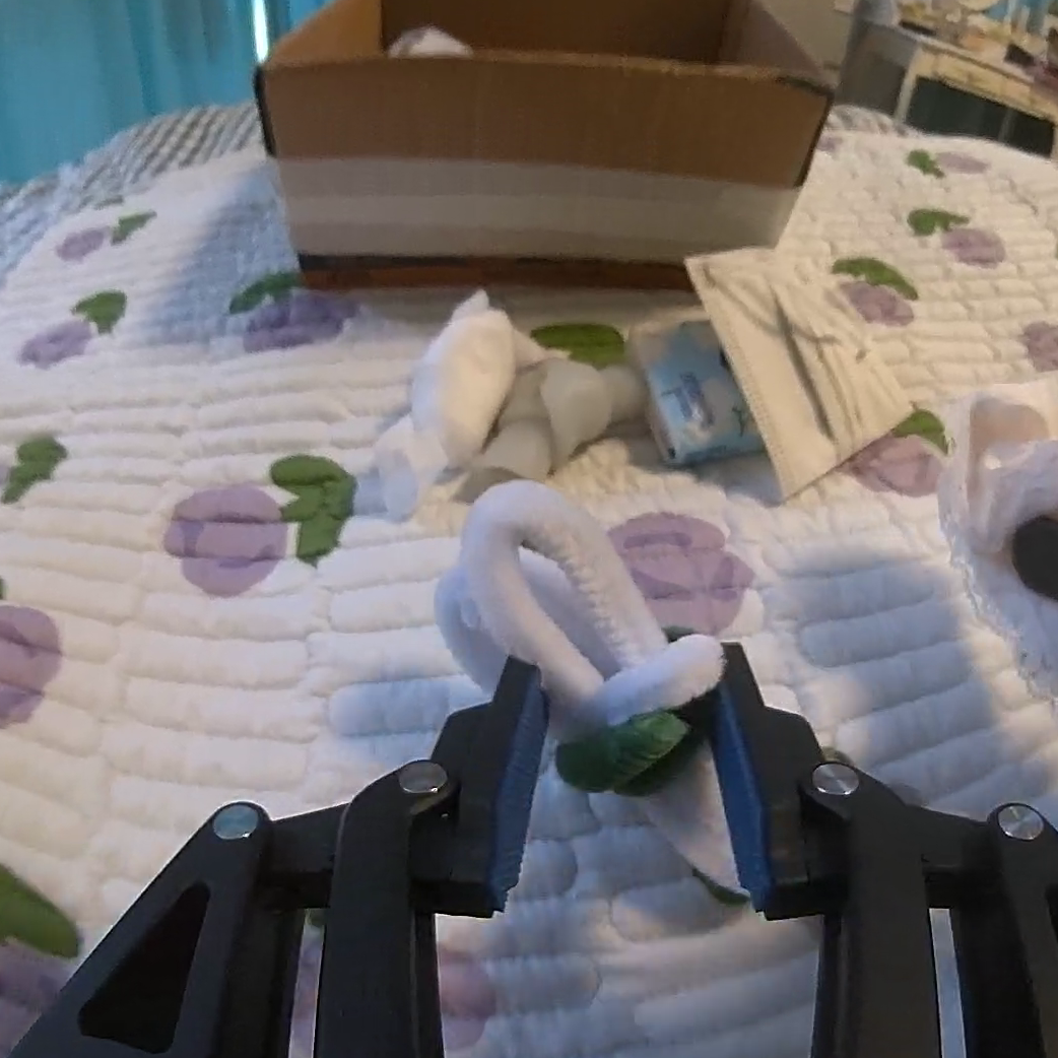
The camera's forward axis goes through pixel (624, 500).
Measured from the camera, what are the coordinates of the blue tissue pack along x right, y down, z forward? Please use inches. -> (0.9, -1.5, 8.3)
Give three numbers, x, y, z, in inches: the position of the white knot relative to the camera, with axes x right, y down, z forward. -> (-0.5, 0.7, 4.7)
